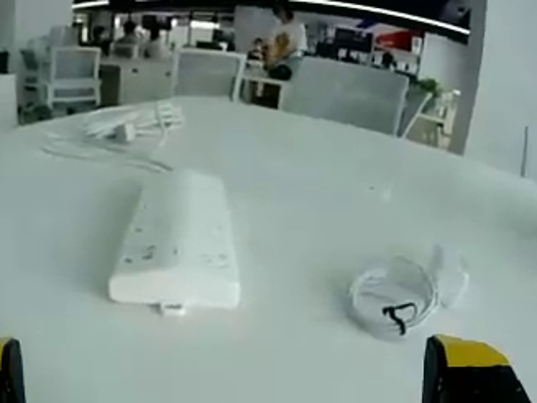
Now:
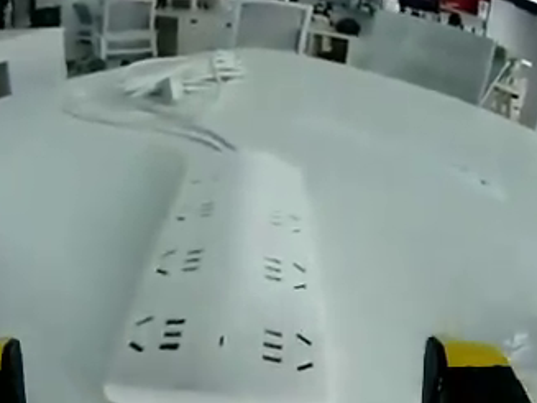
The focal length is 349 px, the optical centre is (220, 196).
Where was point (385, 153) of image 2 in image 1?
[293, 174]
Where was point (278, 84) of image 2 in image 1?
[211, 127]
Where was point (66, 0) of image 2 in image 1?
[14, 46]
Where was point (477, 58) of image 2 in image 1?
[394, 94]
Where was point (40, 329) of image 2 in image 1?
[60, 276]
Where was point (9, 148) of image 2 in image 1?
[2, 175]
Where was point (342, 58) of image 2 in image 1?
[274, 102]
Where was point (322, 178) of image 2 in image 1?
[242, 191]
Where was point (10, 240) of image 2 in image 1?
[25, 232]
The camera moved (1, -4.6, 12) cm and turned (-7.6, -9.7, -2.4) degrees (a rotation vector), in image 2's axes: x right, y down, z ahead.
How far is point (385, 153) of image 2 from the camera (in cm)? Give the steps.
Same point in image 1: (293, 174)
Lens distortion: too large to triangulate
Estimated depth ≈ 37.3 cm
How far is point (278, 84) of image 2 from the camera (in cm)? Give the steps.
Same point in image 1: (211, 127)
Lens distortion: small
With the camera's turn undone = (211, 127) rotated by (7.6, 9.7, 2.4) degrees = (275, 77)
Shift in y = 77 - 84 = -7 px, too small to triangulate
Estimated depth ≈ 60.9 cm
